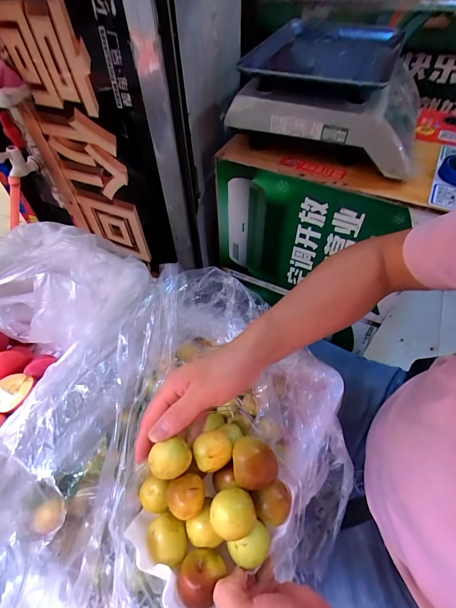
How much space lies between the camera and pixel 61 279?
39.4 centimetres

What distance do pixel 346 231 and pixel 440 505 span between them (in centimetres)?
44.3

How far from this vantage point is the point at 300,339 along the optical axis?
0.37 metres

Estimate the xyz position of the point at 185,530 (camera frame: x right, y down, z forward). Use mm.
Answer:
(-39, 206, 290)

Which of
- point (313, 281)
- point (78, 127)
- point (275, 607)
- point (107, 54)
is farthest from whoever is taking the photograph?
point (78, 127)

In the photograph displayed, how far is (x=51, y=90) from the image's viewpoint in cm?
63.6

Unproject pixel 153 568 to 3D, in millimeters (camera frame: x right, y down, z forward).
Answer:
(-62, 218, 262)

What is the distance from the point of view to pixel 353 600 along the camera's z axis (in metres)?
0.41

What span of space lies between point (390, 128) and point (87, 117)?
57.0cm

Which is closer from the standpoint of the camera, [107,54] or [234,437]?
[234,437]

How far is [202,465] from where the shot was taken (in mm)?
294

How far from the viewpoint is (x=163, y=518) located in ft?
0.96

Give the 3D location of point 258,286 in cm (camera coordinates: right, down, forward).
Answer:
(7.9, -4.6, 83.3)

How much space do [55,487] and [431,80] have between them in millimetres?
1085

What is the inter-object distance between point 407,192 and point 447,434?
0.39m

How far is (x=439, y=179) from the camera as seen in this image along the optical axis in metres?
0.53

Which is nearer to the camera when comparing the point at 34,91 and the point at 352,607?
the point at 352,607

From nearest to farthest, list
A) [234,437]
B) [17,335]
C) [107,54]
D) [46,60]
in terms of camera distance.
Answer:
1. [234,437]
2. [17,335]
3. [107,54]
4. [46,60]

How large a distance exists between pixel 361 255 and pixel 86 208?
2.446ft

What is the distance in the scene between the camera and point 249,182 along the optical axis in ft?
2.06

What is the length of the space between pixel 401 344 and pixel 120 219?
1.00 metres

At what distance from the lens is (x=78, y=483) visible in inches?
15.84

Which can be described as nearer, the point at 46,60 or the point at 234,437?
the point at 234,437
